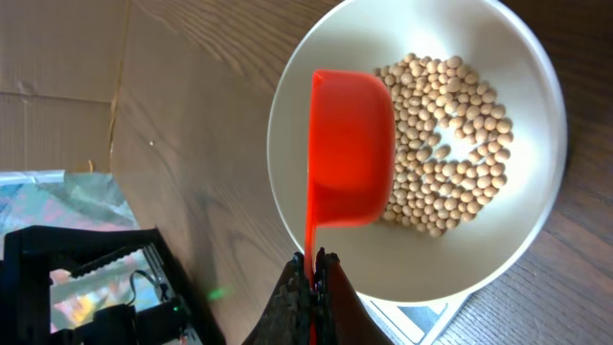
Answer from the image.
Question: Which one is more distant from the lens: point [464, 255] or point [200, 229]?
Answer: Point [200, 229]

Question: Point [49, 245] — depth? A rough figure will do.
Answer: 208 mm

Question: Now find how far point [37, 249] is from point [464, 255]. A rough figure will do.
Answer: 266 mm

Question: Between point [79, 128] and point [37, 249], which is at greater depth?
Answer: Point [79, 128]

